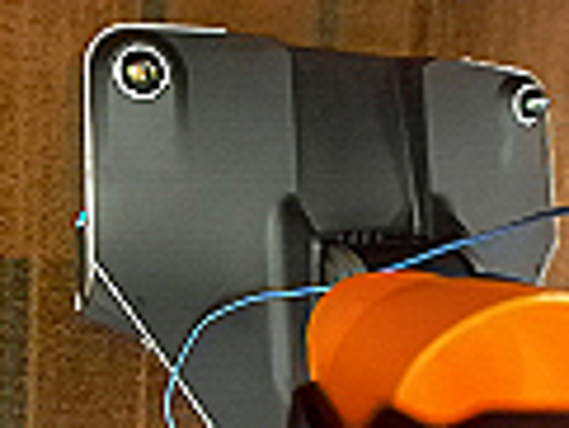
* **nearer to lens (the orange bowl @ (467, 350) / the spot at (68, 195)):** the orange bowl @ (467, 350)
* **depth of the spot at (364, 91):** 55.1 centimeters
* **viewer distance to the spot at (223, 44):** 45.6 centimeters
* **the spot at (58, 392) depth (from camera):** 67.4 centimeters
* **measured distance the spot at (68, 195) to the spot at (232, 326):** 38.7 centimeters
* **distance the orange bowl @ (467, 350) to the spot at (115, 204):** 33.9 centimeters
